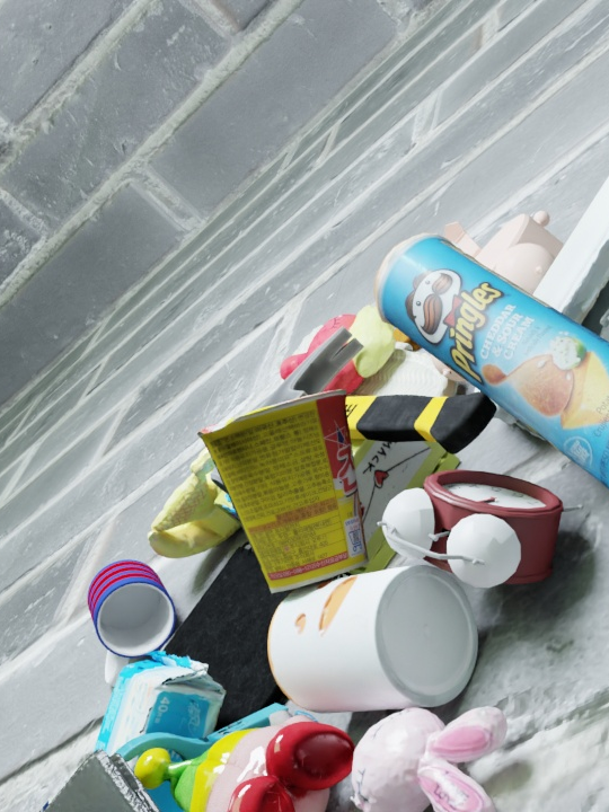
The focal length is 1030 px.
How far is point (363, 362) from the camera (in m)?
0.920
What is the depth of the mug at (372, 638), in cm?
62.4
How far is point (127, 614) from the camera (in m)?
0.962
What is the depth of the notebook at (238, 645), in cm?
84.0
